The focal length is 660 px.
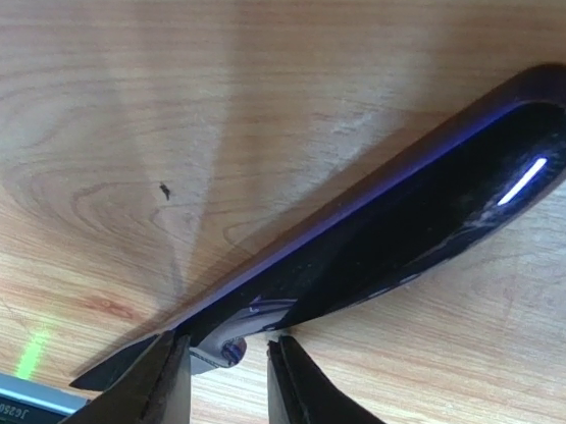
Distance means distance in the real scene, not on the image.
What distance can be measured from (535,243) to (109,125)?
6.2 cm

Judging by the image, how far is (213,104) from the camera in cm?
8.6

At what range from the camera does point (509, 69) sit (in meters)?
0.069

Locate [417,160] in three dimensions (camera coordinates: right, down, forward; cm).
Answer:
(1.6, -0.6, 8.2)

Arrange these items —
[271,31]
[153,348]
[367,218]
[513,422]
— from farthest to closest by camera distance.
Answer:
[513,422]
[153,348]
[367,218]
[271,31]

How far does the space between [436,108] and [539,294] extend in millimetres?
43

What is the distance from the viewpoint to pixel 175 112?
3.51 inches

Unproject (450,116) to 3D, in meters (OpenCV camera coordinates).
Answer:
(0.019, -0.011, 0.077)

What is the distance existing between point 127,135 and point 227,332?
5.8 cm

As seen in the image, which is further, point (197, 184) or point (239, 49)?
point (197, 184)

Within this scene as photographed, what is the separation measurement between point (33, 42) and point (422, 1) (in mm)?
49

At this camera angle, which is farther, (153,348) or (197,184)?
(153,348)

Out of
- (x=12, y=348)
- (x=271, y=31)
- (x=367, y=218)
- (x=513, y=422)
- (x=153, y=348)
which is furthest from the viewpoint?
(x=12, y=348)

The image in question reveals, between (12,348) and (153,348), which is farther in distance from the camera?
(12,348)

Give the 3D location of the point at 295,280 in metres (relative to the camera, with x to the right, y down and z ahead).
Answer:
(0.002, 0.012, 0.114)

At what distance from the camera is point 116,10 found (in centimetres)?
7.6

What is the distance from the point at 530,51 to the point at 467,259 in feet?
0.134

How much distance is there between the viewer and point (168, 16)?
75 mm

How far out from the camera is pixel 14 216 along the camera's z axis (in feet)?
0.432

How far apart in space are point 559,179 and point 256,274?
2.22 inches

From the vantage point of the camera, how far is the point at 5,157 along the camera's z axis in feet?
0.367

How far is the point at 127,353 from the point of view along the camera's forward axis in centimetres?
19.1

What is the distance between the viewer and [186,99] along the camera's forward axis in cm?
8.6
